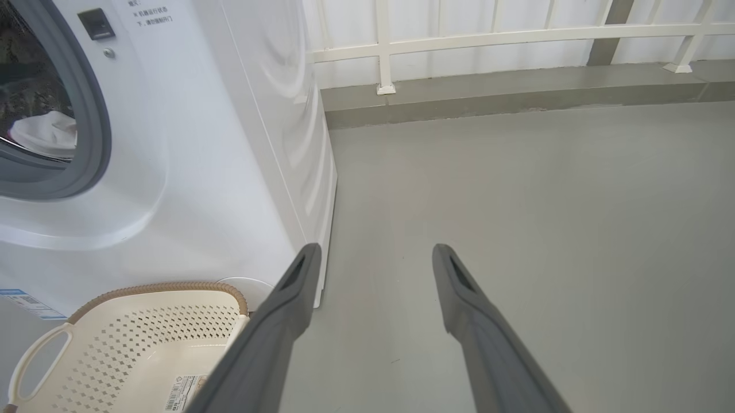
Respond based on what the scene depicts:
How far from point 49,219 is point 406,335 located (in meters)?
0.54

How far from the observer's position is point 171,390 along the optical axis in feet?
1.42

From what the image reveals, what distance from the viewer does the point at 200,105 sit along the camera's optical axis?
0.807ft

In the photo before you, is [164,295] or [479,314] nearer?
[479,314]

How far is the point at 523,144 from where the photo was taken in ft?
2.70

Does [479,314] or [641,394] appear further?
[641,394]

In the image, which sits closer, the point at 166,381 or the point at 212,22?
the point at 212,22

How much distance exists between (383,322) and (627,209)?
585mm

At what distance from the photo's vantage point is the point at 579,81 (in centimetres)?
102.8

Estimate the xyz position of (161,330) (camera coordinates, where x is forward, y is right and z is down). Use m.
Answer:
(0.469, -0.344, 0.210)

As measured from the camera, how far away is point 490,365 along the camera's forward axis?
0.06 meters

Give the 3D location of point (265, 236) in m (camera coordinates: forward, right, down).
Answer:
(0.360, -0.127, 0.038)

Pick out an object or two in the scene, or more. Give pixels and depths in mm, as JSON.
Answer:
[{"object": "raised kerb", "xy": [516, 91], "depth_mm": 1020}, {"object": "basket", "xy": [155, 287], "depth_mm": 425}, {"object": "white railing", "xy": [488, 37], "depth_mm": 938}, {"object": "washer", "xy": [201, 143], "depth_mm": 271}]

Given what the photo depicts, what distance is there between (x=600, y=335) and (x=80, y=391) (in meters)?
0.78

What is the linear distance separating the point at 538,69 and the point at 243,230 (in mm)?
1331

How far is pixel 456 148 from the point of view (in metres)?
0.85

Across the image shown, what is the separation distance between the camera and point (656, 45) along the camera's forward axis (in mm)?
1033

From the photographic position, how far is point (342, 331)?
1.557 ft
